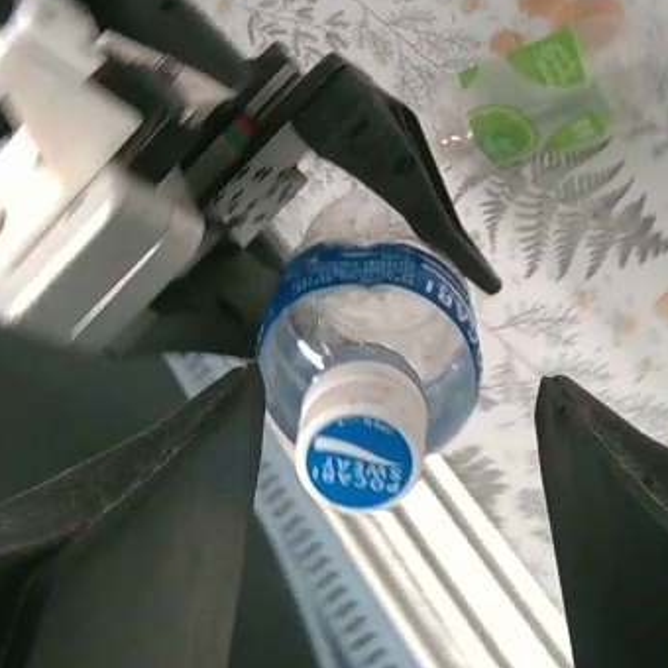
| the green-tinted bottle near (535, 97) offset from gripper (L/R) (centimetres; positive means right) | 7.3 |
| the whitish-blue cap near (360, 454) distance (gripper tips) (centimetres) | 3.0 |
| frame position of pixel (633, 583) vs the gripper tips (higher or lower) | lower |
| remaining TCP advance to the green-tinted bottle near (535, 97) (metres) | 0.292 |
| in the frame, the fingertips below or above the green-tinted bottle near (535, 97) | below |
